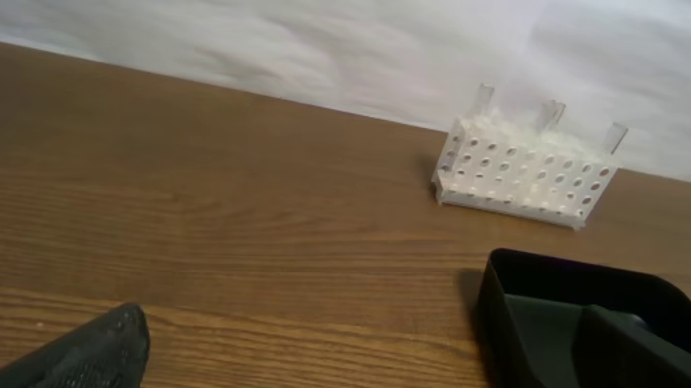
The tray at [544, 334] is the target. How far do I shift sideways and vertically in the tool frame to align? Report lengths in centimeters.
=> right: 13.7 cm, down: 19.7 cm
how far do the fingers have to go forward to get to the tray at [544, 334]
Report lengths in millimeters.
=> about 189 mm
